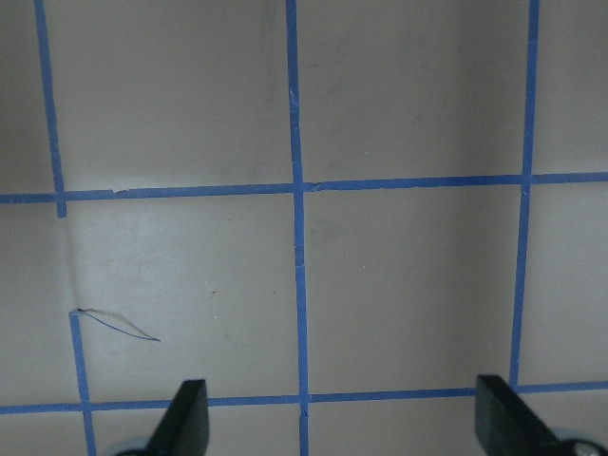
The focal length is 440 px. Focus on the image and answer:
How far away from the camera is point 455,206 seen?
0.469 m

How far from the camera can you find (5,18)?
42.8cm

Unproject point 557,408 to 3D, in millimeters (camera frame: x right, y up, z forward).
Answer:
(293, -212, 514)

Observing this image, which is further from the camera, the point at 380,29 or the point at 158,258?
the point at 158,258

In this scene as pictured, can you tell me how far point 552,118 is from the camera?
45.4cm

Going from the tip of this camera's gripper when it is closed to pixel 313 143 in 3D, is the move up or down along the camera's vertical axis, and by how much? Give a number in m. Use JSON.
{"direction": "up", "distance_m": 0.144}

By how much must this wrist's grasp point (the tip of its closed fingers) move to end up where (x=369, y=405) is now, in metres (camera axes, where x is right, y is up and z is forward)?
(0.061, -0.146, 0.347)

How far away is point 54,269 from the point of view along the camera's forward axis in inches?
18.60

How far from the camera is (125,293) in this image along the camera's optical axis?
479 millimetres

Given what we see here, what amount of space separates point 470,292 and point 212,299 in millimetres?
283

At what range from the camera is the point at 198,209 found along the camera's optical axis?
46.4 centimetres

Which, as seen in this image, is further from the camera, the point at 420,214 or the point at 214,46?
the point at 420,214

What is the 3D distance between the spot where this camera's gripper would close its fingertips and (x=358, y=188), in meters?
0.322

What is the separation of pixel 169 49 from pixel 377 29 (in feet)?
0.677

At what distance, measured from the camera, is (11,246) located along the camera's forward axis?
0.467m

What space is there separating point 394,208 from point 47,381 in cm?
43.1

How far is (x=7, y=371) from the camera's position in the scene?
492 mm

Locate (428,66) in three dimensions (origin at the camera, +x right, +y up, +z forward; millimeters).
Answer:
(123, 162, 443)

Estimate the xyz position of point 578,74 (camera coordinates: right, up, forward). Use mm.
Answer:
(276, 156, 447)

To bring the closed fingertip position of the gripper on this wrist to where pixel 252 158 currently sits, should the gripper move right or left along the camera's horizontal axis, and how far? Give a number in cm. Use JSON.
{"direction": "left", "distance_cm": 6.7}

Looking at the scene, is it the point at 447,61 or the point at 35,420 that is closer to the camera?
the point at 447,61

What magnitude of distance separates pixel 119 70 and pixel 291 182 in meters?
0.203

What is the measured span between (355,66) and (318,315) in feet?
0.871

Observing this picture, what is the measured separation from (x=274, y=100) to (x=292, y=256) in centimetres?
16.4

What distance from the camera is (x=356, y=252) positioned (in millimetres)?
476
